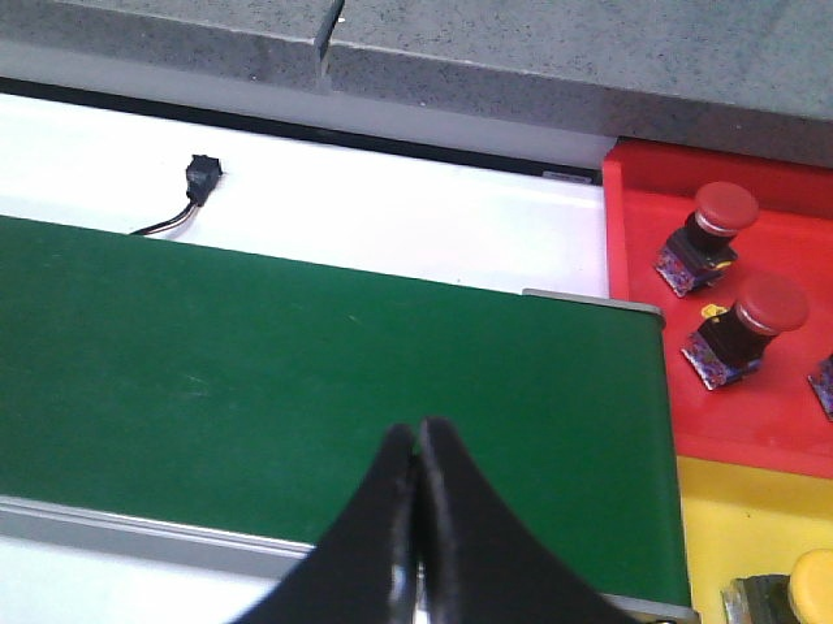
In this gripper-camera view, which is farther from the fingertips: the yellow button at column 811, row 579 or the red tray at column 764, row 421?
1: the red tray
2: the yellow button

1

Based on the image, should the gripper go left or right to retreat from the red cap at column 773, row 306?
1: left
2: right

1

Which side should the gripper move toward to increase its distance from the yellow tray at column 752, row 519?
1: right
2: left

2

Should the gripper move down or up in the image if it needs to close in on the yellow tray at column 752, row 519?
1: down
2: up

1

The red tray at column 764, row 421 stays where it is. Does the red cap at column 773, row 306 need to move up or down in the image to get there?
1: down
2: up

1

